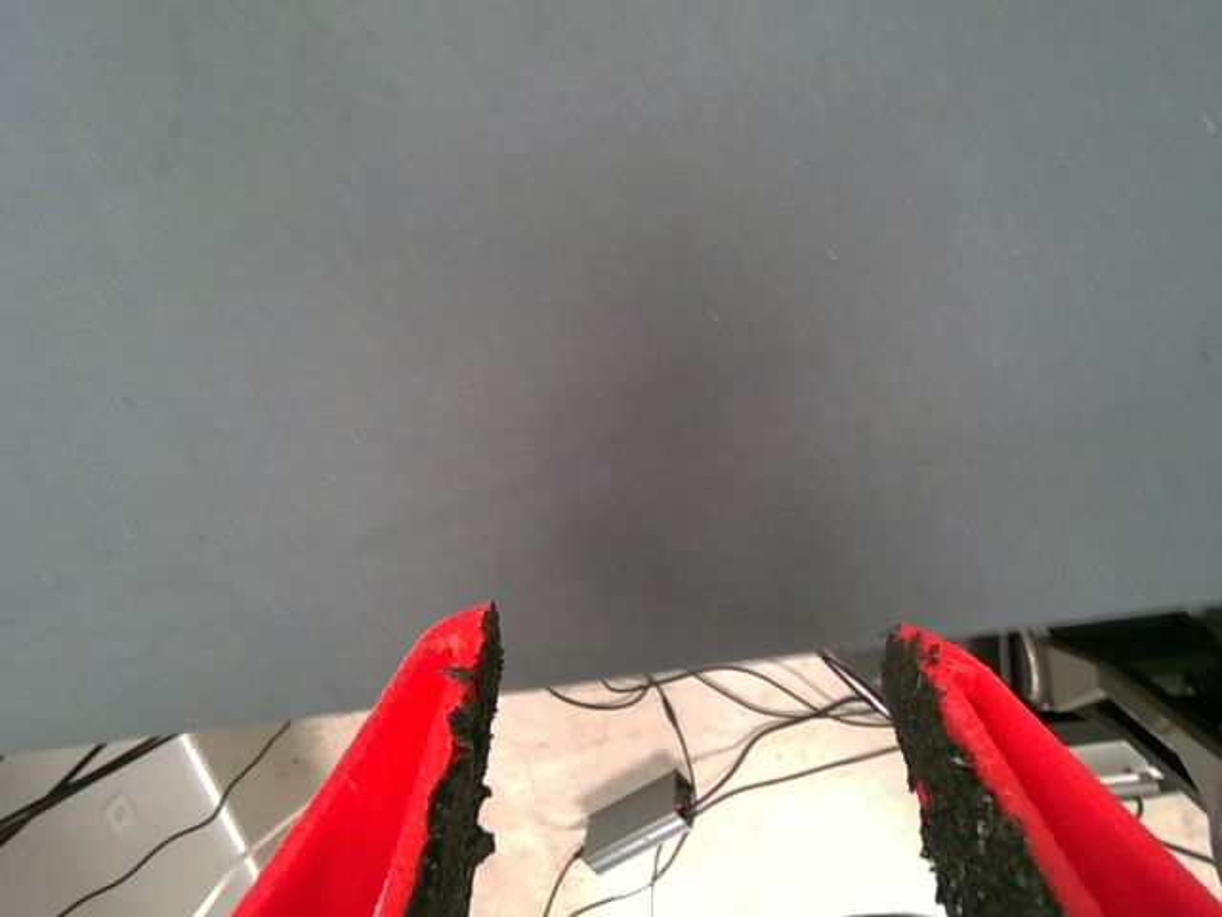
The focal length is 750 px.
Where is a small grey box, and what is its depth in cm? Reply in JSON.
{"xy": [636, 824], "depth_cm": 140.1}
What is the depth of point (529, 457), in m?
0.20
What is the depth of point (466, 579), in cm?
20.9
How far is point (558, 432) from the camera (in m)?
0.19
